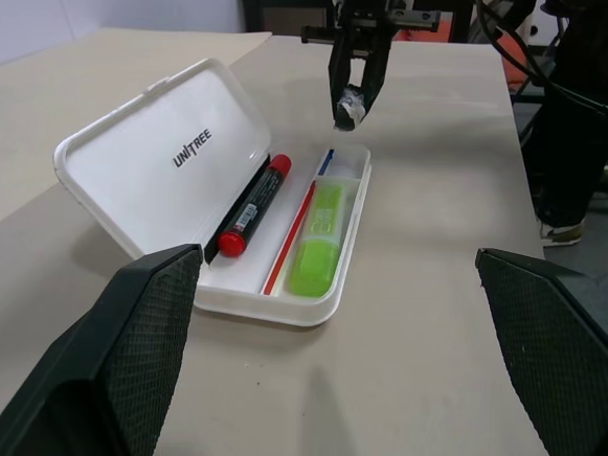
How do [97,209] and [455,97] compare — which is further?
[455,97]

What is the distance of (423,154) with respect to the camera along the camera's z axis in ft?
1.21

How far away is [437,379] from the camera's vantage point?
187 millimetres

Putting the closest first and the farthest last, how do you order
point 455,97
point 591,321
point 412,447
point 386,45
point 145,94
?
point 591,321, point 412,447, point 145,94, point 386,45, point 455,97

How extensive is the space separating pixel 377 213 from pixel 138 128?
164mm

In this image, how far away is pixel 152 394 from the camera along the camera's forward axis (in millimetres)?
72

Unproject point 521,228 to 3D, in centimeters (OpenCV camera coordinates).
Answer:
(14.8, 0.0, 27.6)

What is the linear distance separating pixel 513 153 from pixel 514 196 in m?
0.08

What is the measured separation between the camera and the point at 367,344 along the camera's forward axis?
0.666 ft

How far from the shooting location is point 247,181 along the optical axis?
321 millimetres

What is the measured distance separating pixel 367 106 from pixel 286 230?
14.2 cm

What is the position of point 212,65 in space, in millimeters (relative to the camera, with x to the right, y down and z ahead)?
(-72, -128, 328)

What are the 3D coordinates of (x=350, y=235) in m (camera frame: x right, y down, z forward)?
(0.029, 0.005, 0.259)

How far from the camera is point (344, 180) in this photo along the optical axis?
314 millimetres

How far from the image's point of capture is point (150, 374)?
2.81 inches

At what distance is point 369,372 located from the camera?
0.626 ft

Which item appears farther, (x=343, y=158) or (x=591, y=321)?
(x=343, y=158)

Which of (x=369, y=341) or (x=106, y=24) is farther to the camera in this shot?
(x=106, y=24)

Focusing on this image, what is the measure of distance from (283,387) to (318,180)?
169mm

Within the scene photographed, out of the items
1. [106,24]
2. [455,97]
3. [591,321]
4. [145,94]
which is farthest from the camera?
[106,24]

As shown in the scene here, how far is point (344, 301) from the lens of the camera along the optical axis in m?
0.23

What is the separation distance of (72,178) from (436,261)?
202mm
